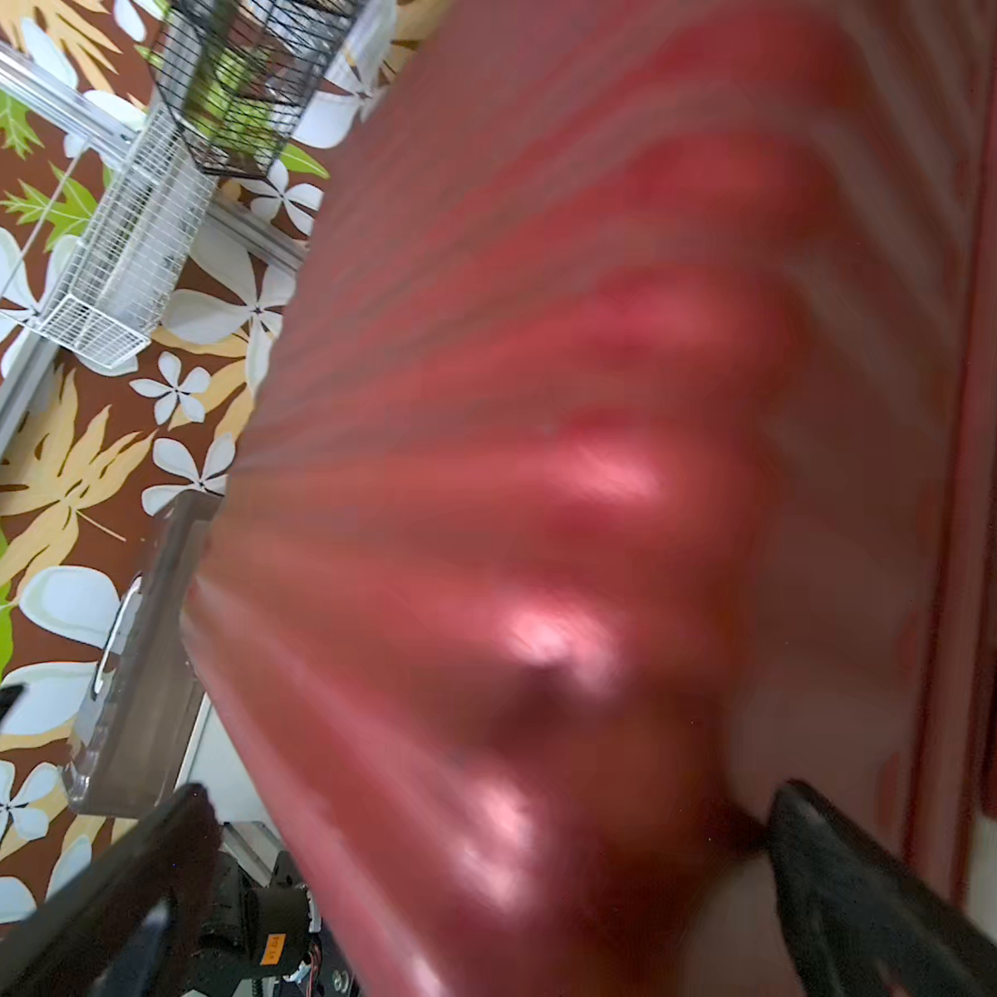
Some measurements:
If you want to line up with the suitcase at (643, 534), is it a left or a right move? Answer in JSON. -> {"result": "right"}
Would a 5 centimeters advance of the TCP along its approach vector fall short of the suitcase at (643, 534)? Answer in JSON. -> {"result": false}
